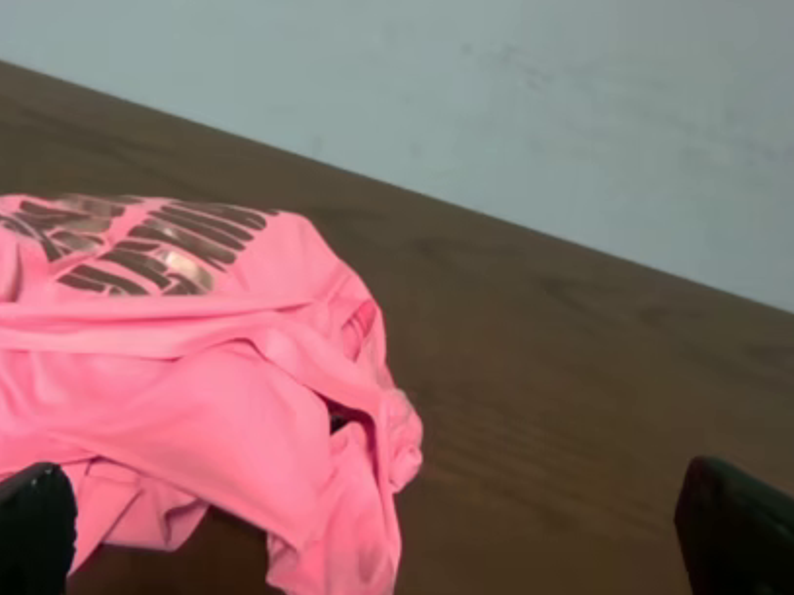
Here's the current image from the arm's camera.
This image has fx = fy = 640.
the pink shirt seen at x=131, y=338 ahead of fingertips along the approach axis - 18 centimetres
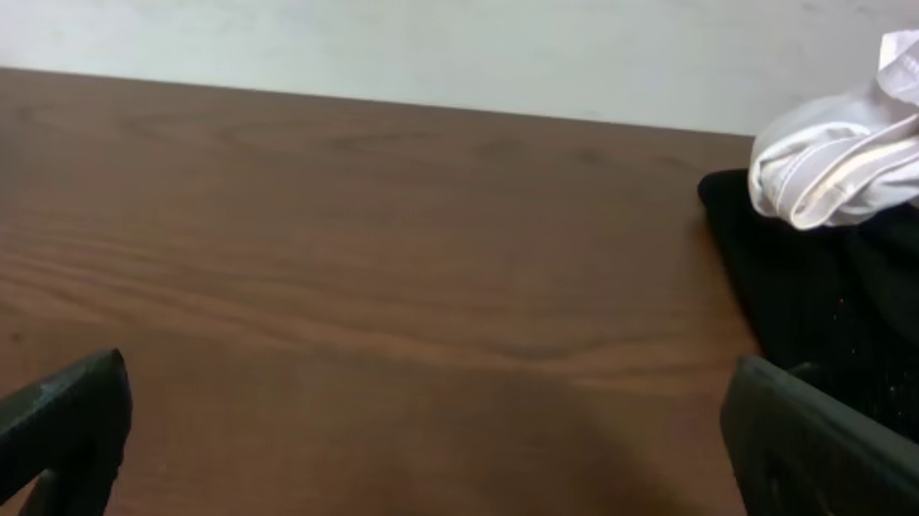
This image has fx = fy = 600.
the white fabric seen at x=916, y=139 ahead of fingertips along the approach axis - 19 centimetres
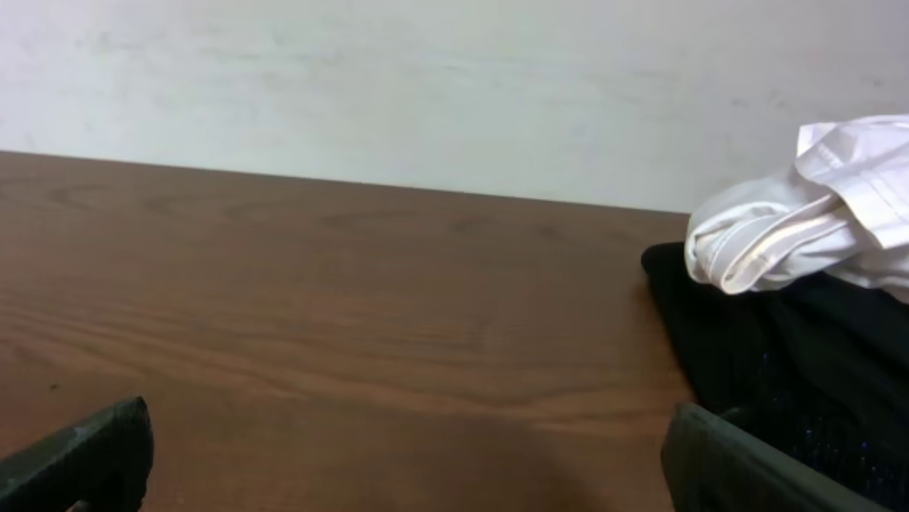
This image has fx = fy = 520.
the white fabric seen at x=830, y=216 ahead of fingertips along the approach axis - 19 centimetres
